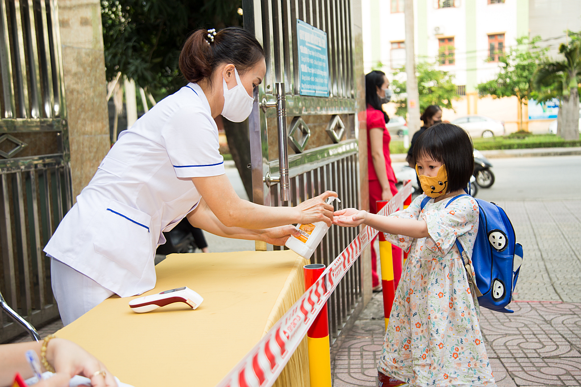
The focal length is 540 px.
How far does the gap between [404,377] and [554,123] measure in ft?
93.7

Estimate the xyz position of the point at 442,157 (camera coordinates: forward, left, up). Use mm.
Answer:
(2400, -681, 162)

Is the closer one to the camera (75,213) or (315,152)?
(75,213)

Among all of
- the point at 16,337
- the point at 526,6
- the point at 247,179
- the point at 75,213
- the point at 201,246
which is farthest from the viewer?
the point at 526,6

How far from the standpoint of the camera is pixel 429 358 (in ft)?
7.89

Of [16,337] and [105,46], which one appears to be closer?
[16,337]

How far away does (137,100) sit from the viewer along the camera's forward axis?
83.1 feet

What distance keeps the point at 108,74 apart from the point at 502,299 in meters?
6.13

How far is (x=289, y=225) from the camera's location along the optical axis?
219 cm

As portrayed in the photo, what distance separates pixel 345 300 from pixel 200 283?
200 cm

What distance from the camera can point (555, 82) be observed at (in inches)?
830

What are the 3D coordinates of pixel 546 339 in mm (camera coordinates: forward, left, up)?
(3555, -1695, -965)

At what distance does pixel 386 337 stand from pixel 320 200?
947mm

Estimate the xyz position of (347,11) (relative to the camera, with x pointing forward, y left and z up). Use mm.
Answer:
(4004, -425, 1362)

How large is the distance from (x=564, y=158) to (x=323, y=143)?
17090 mm

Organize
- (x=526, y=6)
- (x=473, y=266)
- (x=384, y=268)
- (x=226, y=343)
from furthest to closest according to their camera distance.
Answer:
(x=526, y=6)
(x=384, y=268)
(x=473, y=266)
(x=226, y=343)

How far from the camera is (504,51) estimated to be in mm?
28266

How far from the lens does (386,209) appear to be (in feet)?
9.77

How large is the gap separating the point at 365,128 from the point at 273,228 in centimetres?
228

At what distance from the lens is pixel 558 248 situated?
20.4ft

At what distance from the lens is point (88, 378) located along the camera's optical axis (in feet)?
3.21

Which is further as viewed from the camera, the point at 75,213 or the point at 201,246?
the point at 201,246

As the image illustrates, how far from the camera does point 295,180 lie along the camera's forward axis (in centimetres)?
289
